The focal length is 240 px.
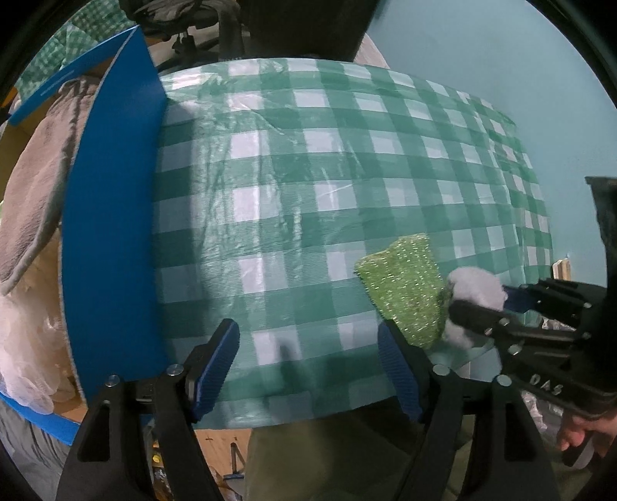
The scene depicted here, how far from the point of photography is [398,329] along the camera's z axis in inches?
3.92

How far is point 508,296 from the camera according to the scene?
129 millimetres

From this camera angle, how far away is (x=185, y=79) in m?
0.191

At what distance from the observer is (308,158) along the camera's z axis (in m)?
0.202

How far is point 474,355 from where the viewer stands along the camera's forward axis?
204mm

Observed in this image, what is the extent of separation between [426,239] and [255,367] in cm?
19.2

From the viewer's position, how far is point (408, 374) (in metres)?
0.074

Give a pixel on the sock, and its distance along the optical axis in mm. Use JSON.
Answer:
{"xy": [476, 288], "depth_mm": 131}

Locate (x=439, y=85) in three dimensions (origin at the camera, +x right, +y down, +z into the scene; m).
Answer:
(0.208, -0.273, 0.250)

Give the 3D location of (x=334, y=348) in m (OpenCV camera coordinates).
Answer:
(0.023, 0.074, 0.185)

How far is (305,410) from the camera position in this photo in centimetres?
17.4

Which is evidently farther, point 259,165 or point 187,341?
point 259,165

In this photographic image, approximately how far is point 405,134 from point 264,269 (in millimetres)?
213

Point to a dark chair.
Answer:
(301, 26)

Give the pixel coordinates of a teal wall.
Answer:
(501,57)

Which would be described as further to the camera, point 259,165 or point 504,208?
point 504,208

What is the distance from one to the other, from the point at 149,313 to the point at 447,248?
281mm

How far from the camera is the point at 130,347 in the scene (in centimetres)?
11.3

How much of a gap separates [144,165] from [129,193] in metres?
0.041

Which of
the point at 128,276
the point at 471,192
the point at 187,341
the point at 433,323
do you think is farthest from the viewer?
the point at 471,192
